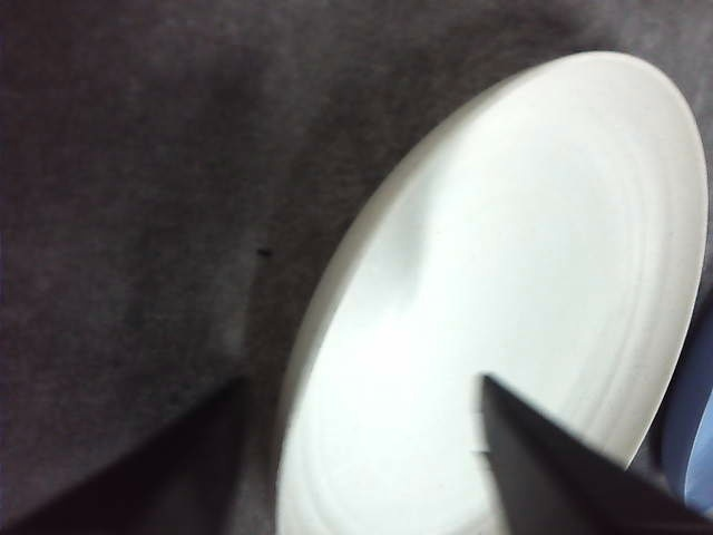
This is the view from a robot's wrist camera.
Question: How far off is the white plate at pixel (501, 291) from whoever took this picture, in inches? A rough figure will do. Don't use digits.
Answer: seven inches

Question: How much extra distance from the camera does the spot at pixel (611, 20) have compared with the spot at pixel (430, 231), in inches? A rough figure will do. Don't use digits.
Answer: one inch

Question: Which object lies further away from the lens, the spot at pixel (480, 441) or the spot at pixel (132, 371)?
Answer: the spot at pixel (480, 441)

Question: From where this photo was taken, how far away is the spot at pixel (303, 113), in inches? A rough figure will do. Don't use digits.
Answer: five inches

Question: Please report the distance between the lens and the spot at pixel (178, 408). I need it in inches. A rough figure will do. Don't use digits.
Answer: five inches

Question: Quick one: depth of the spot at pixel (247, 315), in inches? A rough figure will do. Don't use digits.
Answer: five inches

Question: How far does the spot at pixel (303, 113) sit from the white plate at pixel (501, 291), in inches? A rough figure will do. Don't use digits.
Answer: four inches

